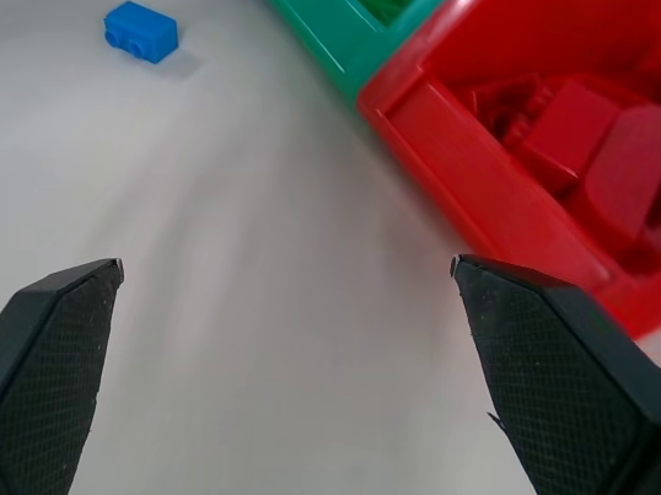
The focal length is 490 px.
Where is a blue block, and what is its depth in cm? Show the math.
Position in the image: (139, 31)
Edges: (105, 17), (177, 47)
Size in pixels = sqrt((177 - 105)^2 + (47 - 17)^2) = 78 px
True size: about 3.6 cm
Distance from the camera = focal length * true size / size in pixels = 490 * 3.6 / 78 = 22.6 cm
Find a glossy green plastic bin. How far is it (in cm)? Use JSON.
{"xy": [343, 14], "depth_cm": 20.2}
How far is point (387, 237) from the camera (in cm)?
19.2
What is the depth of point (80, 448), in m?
0.078
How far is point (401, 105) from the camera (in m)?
0.179
